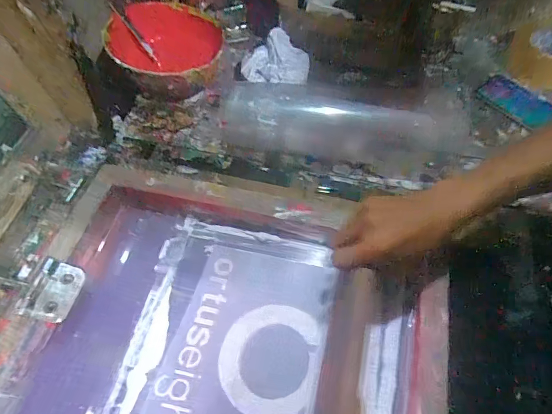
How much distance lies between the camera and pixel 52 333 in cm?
40.6

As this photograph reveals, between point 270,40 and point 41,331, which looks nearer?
point 41,331

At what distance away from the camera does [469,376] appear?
1.062 ft

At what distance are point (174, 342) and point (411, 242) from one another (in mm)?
282

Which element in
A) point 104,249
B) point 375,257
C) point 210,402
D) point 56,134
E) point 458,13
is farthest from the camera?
point 56,134

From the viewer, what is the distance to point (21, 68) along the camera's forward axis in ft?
2.114

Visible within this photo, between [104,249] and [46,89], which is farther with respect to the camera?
[46,89]

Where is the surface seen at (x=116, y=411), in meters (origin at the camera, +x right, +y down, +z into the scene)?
(-0.158, 0.209, 0.375)

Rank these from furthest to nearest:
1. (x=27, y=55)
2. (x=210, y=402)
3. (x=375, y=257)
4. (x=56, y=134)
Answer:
(x=56, y=134), (x=27, y=55), (x=210, y=402), (x=375, y=257)

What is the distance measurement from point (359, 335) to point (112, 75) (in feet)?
2.058

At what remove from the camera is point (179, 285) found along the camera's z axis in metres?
0.440

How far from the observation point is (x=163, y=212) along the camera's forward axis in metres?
0.480

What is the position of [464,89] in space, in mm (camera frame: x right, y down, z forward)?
(326, -202, 572)

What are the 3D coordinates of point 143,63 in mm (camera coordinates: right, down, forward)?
(-217, -241, 631)

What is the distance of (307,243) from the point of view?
456 millimetres

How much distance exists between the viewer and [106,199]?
47.0cm

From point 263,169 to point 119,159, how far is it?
0.222 metres

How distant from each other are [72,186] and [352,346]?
1.279 ft

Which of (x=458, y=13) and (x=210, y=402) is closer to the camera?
(x=210, y=402)

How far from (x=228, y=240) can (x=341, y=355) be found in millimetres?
200

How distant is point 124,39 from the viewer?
0.602 metres

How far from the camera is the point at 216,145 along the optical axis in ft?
1.825

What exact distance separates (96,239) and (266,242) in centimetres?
20.3
